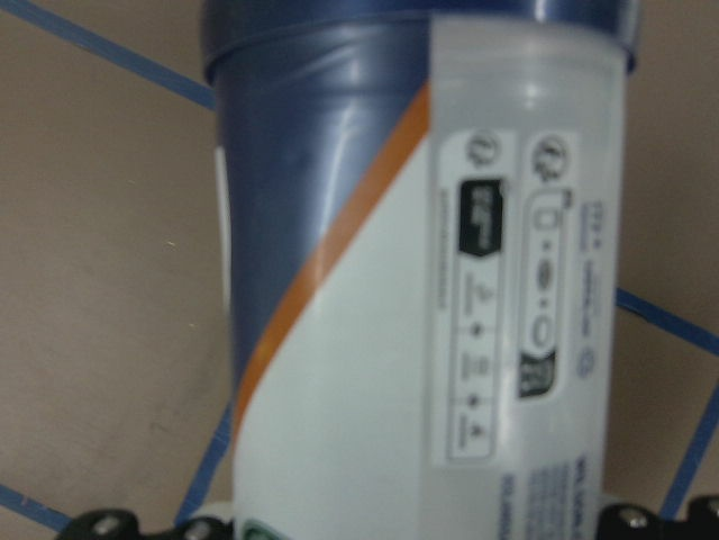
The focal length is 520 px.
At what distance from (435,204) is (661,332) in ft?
0.83

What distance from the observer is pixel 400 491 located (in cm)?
8.9

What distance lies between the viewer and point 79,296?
0.905 feet

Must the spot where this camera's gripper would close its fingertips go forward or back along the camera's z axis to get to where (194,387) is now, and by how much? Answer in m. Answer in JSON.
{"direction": "forward", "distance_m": 0.117}

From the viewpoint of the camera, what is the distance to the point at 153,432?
0.28 m

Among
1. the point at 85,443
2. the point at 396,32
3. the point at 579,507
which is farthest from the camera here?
the point at 85,443

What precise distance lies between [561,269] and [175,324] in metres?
0.23

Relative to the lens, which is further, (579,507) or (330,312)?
(579,507)

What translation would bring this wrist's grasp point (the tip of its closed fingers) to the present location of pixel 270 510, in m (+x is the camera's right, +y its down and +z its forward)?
(-0.029, -0.014, -0.064)

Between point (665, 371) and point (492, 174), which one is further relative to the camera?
point (665, 371)

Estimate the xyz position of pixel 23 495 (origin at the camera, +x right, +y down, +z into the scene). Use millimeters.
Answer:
(-180, 119, 276)

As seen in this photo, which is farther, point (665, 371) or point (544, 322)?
point (665, 371)

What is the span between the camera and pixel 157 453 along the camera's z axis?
27.7 cm

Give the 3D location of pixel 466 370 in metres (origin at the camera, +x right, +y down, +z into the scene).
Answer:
(0.018, 0.017, 0.089)

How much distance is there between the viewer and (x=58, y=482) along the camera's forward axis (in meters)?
0.28

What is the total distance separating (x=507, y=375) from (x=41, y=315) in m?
0.27

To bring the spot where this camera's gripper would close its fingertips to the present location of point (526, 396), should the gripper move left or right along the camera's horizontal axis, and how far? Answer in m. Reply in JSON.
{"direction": "right", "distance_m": 0.017}

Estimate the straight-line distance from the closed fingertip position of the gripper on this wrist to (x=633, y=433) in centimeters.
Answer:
18.5

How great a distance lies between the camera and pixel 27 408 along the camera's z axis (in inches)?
10.86

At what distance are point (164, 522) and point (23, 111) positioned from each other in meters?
0.23

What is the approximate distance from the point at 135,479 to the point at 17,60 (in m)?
0.23

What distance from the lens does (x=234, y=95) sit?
9.4 cm

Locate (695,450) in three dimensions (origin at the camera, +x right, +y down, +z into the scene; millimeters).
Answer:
(183, 98, 283)

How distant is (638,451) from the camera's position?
28.3cm

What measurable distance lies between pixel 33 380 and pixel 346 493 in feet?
0.83

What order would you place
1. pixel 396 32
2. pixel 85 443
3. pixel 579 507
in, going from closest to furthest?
pixel 396 32 → pixel 579 507 → pixel 85 443

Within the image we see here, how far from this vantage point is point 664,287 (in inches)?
11.10
